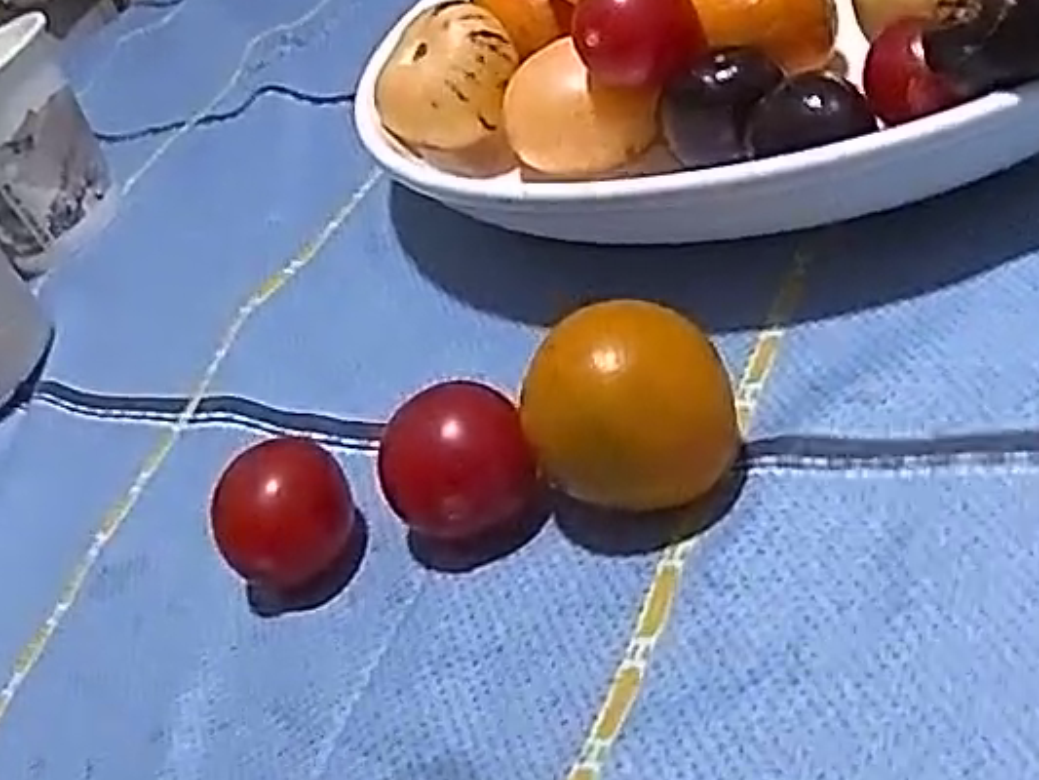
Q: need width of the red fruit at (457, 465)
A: 2.9 centimeters
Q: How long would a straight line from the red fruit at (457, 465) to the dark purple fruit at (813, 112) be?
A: 10.5 centimeters
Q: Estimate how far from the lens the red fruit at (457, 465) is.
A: 21.3 centimeters
